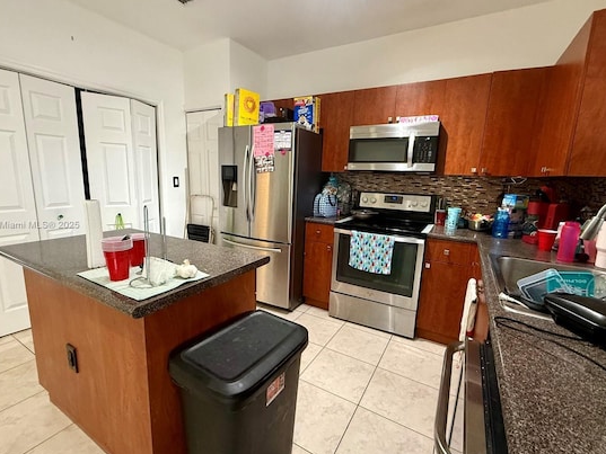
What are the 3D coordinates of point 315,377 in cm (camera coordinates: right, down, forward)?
(8, 102, 193)

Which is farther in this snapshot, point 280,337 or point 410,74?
point 410,74

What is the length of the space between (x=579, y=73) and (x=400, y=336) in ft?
6.87

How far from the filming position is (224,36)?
111 inches

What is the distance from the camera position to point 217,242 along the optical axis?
3.28 m

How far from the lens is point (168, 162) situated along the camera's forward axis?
10.5 ft

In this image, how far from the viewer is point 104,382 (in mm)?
1196

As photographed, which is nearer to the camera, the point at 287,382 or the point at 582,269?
the point at 287,382

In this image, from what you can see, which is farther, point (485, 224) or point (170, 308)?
point (485, 224)

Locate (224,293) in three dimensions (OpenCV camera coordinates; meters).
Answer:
(-0.35, 0.30, 1.26)

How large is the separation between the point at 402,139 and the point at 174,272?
2.09 metres

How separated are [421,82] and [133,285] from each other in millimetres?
2566

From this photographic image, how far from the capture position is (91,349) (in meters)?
1.21

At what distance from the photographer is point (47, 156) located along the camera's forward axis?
7.47 ft

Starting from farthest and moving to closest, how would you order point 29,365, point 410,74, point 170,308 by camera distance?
1. point 410,74
2. point 29,365
3. point 170,308

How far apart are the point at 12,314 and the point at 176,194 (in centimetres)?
176

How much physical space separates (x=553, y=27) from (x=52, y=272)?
11.6 ft

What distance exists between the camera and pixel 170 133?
3180mm

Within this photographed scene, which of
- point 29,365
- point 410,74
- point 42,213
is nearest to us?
point 29,365

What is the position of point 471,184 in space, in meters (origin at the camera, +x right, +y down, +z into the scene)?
(1.51, -0.39, 2.59)

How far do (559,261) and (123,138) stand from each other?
11.6 ft

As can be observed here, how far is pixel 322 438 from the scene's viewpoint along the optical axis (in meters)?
1.50

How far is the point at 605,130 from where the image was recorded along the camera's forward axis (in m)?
1.51
